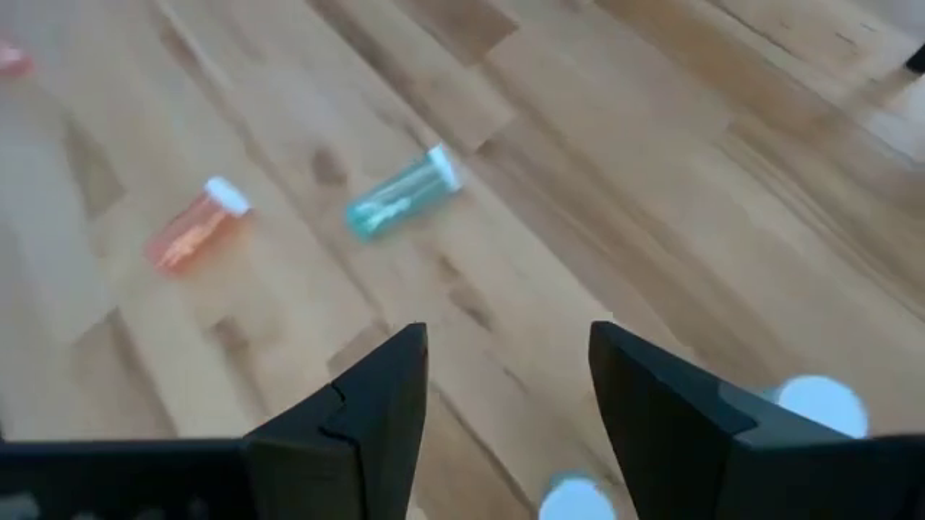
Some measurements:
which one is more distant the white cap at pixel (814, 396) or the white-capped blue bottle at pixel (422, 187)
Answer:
white-capped blue bottle
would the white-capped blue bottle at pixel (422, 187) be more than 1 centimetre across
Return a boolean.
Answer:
true
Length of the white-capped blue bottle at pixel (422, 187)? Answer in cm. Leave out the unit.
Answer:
7.0
